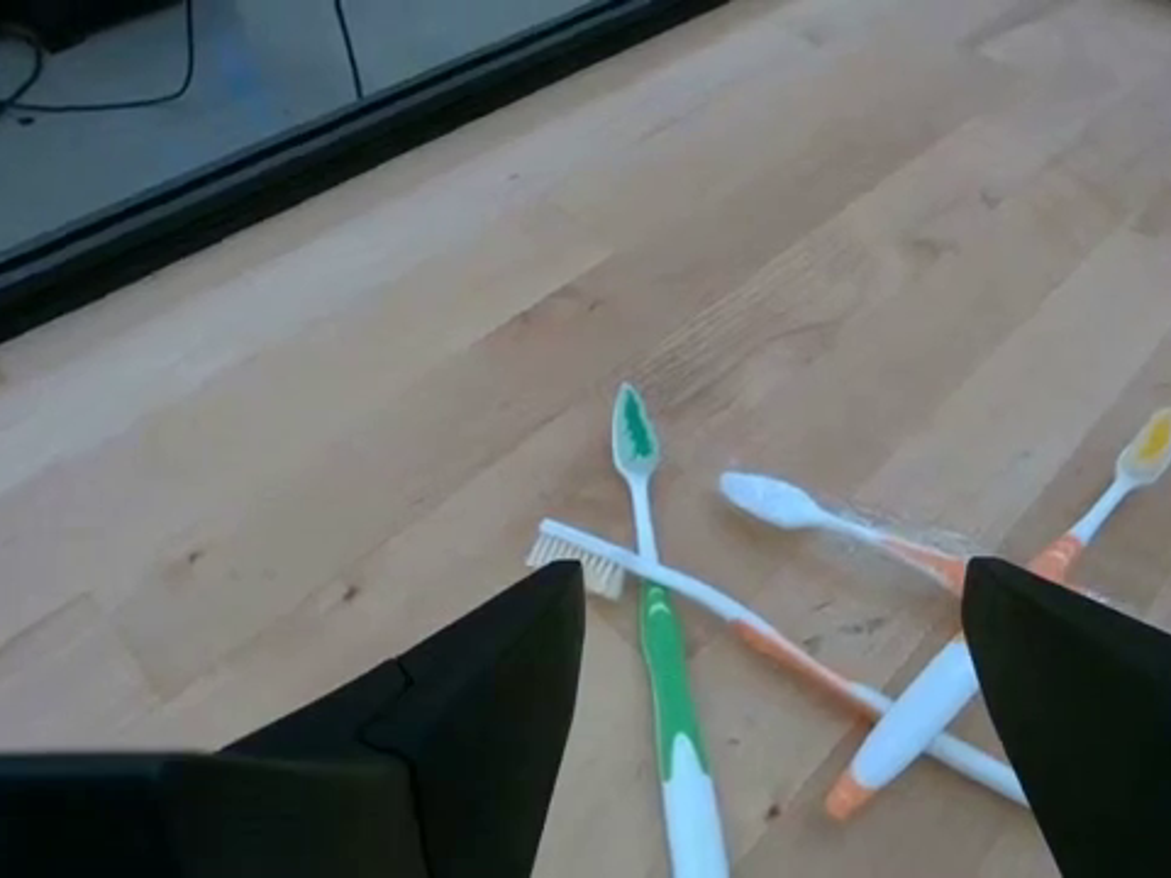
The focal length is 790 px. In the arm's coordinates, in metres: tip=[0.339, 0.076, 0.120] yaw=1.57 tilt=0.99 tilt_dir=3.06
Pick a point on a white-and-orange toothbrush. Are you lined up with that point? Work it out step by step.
White-and-orange toothbrush: at (942, 686)
Where the gripper would land if it went straight down: (680, 792)
Offset right in the image ≈ 0.072 m
Offset up in the image ≈ 0.027 m
Image right, in the arm's axes = (cos(yaw), sin(yaw)) = (cos(1.57), sin(1.57)) = (0.001, 1.000)
Image up, in the arm's axes = (-sin(yaw), cos(yaw)) = (-1.000, 0.001)
Move = offset right · image right + offset up · image up = 0.072 · (0.001, 1.000) + 0.027 · (-1.000, 0.001) = (-0.027, 0.072) m
New position = tip + move = (0.339, 0.076) + (-0.027, 0.072) = (0.312, 0.148) m
Length of the move = √((-0.027)² + 0.072²) = 0.077 m
Lined up (within 0.02 m)? 0.077 ≥ 0.02, so no
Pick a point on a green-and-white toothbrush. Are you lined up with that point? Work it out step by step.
Green-and-white toothbrush: at (633, 435)
Where the gripper would land if it went straight down: (680, 792)
Offset right in the image ≈ -0.018 m
Offset up in the image ≈ 0.109 m
Image right, in the arm's axes = (cos(yaw), sin(yaw)) = (cos(1.57), sin(1.57)) = (0.001, 1.000)
Image up, in the arm's axes = (-sin(yaw), cos(yaw)) = (-1.000, 0.001)
Move = offset right · image right + offset up · image up = -0.018 · (0.001, 1.000) + 0.109 · (-1.000, 0.001) = (-0.109, -0.018) m
New position = tip + move = (0.339, 0.076) + (-0.109, -0.018) = (0.230, 0.058) m
Length of the move = √((-0.109)² + (-0.018)²) = 0.110 m
Lined up (within 0.02 m)? 0.110 ≥ 0.02, so no
